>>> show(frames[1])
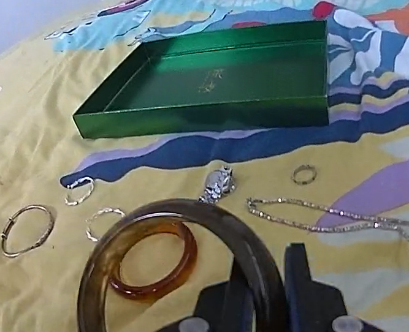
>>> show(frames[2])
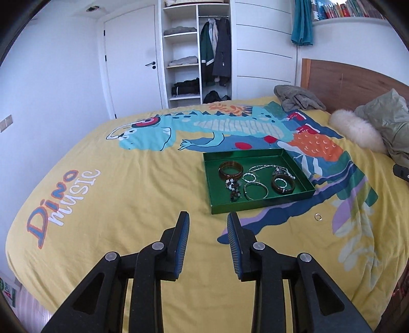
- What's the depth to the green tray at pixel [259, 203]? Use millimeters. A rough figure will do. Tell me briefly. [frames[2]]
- It's roughly 361 millimeters from the lens.
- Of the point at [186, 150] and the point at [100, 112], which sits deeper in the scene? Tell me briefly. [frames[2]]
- The point at [100, 112] is further away.
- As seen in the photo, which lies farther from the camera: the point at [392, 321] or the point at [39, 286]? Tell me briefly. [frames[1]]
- The point at [39, 286] is further away.
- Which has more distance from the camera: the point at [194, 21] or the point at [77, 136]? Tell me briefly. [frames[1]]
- That's the point at [194, 21].
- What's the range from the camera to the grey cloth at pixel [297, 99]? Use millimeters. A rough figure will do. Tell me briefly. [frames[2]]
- 786 millimeters, roughly.
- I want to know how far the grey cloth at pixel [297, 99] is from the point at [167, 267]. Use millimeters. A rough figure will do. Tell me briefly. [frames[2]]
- ~1062 millimeters
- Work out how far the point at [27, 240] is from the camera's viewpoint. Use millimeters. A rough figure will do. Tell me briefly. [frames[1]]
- I'd estimate 353 millimeters.
